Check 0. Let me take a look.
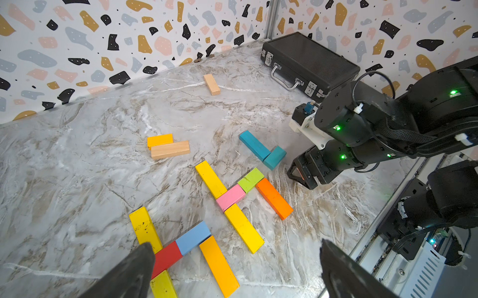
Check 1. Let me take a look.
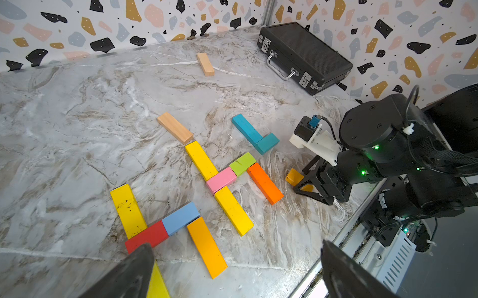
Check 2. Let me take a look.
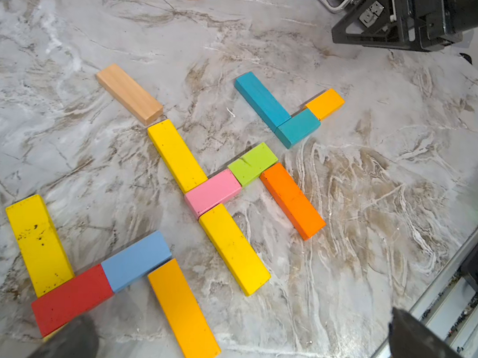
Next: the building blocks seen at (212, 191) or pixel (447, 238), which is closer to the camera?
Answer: building blocks seen at (212, 191)
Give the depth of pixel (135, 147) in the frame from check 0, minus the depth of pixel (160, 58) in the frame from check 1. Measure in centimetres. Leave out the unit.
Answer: -10.7
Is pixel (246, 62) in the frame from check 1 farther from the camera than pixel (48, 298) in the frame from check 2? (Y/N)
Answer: Y
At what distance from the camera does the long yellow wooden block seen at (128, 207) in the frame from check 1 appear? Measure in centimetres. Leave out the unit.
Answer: 28.7
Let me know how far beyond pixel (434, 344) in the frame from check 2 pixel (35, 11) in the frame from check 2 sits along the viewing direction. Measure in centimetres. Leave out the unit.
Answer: 32.4
